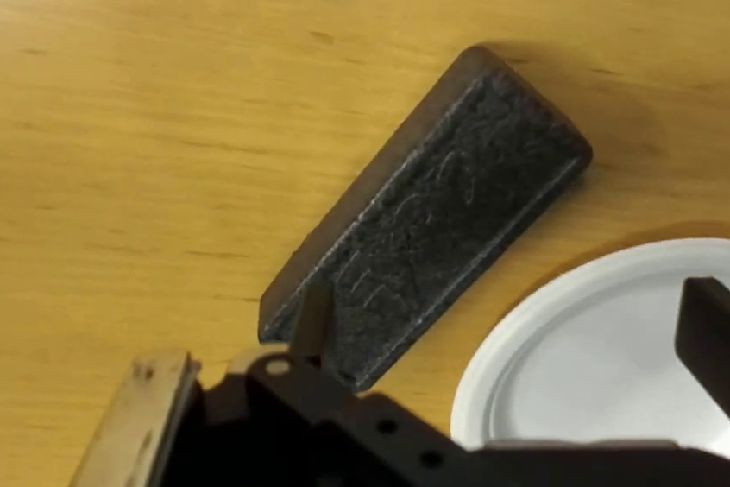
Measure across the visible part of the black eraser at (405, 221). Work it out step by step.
Real size ≈ 5.5 cm
Opposite edges: (356, 178), (473, 281)
Size in the image = √((473 − 356)² + (281 − 178)²) = 156 px
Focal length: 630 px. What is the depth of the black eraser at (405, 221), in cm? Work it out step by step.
Distance from the camera = focal length × real size / size in the image = 630 × 5.5 / 156 = 22.2 cm
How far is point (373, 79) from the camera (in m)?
0.211
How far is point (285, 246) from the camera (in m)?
0.241
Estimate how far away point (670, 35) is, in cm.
21.2
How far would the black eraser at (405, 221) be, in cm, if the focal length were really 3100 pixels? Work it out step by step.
Distance from the camera = focal length × real size / size in the image = 3100 × 5.5 / 156 = 109.3 cm
